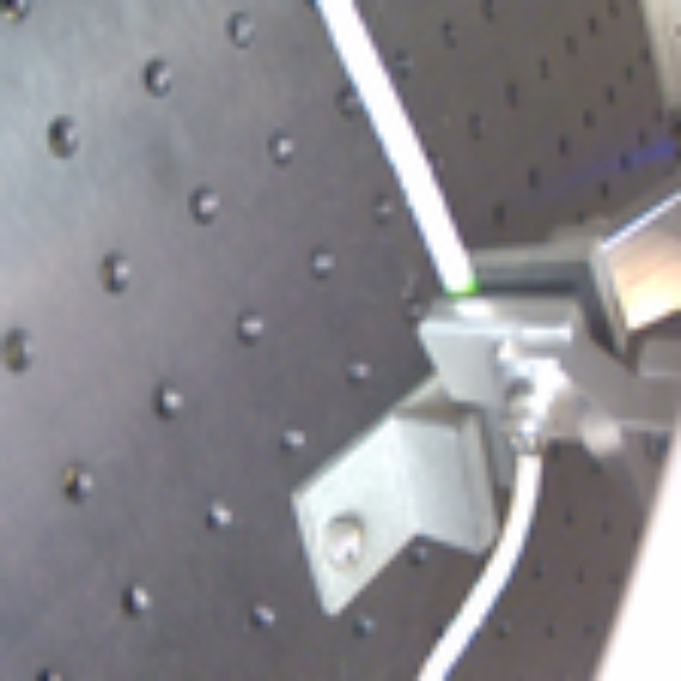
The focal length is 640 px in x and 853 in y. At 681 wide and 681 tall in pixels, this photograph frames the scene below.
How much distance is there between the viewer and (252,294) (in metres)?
0.148

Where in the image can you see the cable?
[373,88]

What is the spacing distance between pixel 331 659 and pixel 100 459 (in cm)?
7.8

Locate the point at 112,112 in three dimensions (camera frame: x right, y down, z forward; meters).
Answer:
(-0.048, -0.036, 0.126)

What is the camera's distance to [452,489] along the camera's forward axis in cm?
16.7

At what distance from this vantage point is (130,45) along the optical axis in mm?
127

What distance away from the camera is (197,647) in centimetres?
14.1

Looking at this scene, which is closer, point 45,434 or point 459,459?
point 45,434

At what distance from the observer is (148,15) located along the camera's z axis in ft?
0.426

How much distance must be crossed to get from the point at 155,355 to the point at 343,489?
5.8cm

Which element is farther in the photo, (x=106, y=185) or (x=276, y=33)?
(x=276, y=33)

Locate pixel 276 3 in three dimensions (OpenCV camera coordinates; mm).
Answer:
(-16, -63, 151)

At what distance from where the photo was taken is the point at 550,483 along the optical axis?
229 mm

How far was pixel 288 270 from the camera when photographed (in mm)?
155

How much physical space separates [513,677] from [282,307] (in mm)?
144

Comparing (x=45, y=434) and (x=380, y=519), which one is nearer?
(x=45, y=434)

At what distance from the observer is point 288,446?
156mm

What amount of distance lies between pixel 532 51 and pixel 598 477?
13.3cm
